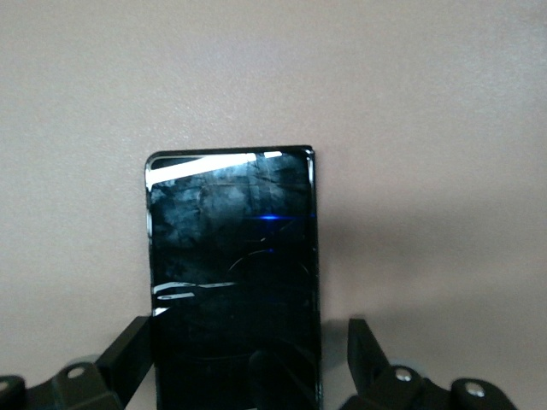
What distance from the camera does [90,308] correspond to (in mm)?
152

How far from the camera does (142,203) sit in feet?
0.49

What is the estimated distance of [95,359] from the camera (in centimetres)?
15.1

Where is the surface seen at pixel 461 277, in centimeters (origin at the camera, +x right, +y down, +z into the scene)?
(8.5, 3.3, 15.1)

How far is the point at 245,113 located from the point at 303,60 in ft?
0.12

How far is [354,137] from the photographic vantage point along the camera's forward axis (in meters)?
0.15

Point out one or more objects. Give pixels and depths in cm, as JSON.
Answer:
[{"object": "long black phone", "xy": [232, 257], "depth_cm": 14.1}]

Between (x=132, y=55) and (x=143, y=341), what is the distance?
0.409 feet

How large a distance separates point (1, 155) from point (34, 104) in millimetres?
28

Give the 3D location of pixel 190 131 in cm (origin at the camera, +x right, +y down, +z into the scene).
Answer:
(-3.8, -3.4, 14.8)

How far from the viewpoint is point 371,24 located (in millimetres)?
146

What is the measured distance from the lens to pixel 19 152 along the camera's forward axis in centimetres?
14.9

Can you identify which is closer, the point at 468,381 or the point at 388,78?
the point at 468,381

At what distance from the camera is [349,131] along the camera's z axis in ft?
0.49

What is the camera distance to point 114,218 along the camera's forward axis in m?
0.15

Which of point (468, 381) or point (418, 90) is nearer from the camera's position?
point (468, 381)

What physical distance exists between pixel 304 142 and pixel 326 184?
0.84 inches
